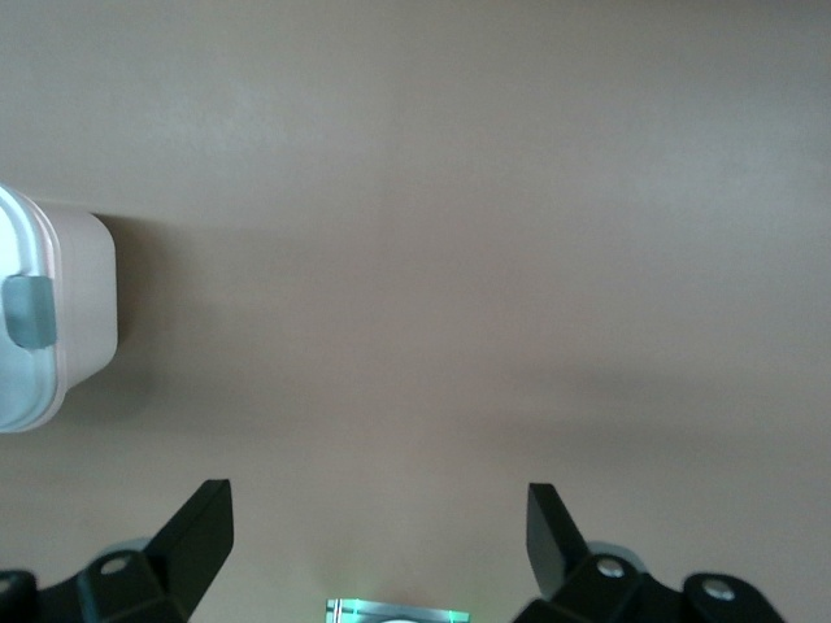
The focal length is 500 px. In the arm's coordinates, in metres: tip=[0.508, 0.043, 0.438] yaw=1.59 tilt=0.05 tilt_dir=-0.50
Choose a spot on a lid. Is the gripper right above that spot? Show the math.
Lid: at (27, 295)
Going straight down, the gripper lands at: (415, 304)
Offset right in the image ≈ -0.335 m
Offset up in the image ≈ 0.037 m
Image right, in the arm's axes = (cos(yaw), sin(yaw)) = (cos(1.59), sin(1.59)) = (-0.019, 1.000)
Image up, in the arm's axes = (-sin(yaw), cos(yaw)) = (-1.000, -0.019)
Move = offset right × image right + offset up × image up = -0.335 × (-0.019, 1.000) + 0.037 × (-1.000, -0.019) = (-0.031, -0.336) m
New position = tip + move = (0.508, 0.043) + (-0.031, -0.336) = (0.477, -0.293) m
Distance to move = √((-0.031)² + (-0.336)²) = 0.337 m
Lined up (within 0.02 m)? 0.337 ≥ 0.02, so no
